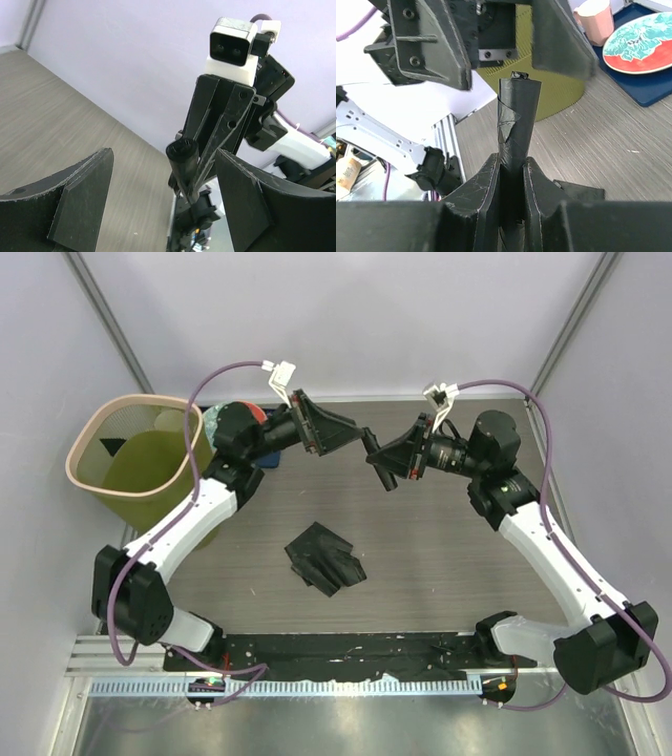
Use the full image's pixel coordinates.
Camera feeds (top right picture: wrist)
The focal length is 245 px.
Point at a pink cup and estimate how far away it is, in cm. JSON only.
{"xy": [593, 17], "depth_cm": 62.6}
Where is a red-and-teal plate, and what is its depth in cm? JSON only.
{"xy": [653, 35], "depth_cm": 61.9}
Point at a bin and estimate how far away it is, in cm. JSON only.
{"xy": [562, 85], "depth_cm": 57.8}
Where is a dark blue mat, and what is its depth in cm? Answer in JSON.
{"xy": [668, 82], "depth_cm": 52.9}
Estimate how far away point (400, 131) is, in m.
0.867
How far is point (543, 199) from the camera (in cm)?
8.0
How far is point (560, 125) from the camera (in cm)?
61.2
